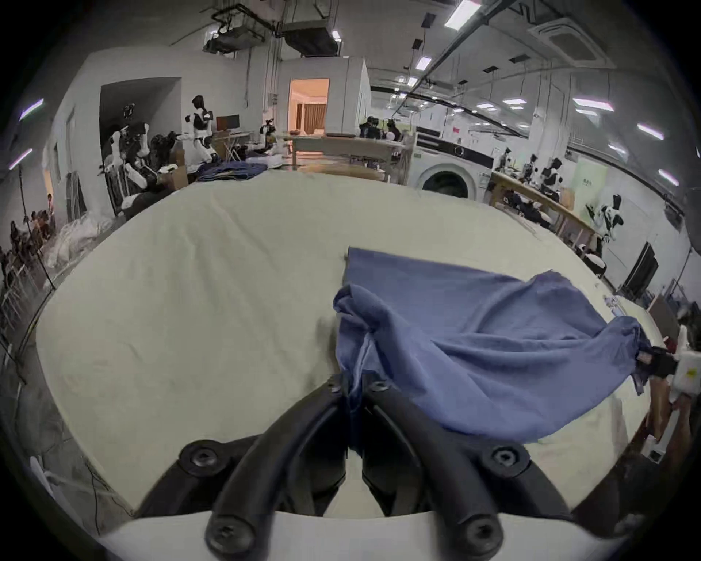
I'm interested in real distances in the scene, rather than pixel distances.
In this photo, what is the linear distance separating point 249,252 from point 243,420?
0.871 feet

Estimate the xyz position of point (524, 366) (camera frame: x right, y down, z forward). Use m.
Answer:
(0.183, 0.091, 0.158)

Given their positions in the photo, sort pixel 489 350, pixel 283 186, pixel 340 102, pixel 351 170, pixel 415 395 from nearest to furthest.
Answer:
pixel 415 395 < pixel 489 350 < pixel 283 186 < pixel 351 170 < pixel 340 102

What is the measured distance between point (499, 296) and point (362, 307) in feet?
0.712

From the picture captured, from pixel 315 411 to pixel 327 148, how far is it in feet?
5.010

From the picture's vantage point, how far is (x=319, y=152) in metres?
1.305

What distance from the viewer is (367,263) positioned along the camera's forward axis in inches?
12.74

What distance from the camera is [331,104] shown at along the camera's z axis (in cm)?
431.5

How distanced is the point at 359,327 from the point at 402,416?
0.382 feet

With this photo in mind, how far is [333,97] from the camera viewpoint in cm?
417.3

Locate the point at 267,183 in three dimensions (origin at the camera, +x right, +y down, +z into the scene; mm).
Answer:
(-302, -352, 662)

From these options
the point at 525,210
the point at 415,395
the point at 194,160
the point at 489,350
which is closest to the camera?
the point at 415,395

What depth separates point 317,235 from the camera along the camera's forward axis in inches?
15.79

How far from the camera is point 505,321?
227 mm

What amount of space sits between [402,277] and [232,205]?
478mm

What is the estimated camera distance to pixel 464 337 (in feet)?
0.639

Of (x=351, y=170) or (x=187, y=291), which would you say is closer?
(x=187, y=291)

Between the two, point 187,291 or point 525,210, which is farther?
point 525,210

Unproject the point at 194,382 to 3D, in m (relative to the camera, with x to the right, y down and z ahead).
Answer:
(-0.162, 0.105, 0.158)

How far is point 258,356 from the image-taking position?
0.198m

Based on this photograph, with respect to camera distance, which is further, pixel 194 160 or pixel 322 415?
pixel 194 160

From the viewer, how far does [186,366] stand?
16.7cm

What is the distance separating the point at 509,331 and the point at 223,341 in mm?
349
